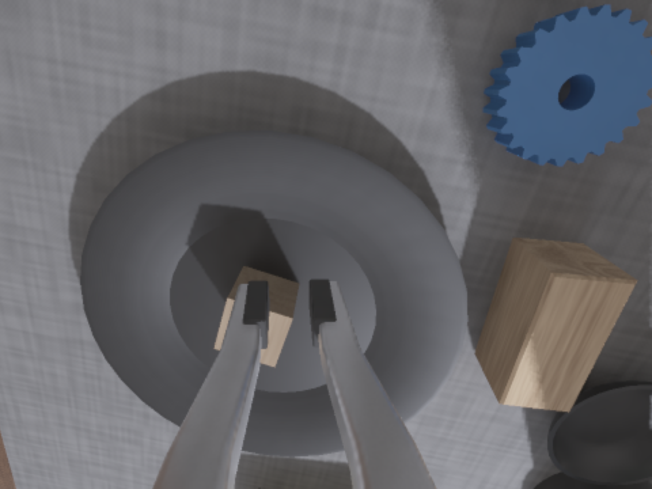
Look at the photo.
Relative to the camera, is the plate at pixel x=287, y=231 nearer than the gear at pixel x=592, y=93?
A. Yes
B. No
B. No
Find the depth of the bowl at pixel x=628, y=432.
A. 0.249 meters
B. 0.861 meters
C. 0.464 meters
A. 0.249 meters
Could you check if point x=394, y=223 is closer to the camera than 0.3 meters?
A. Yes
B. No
A. Yes
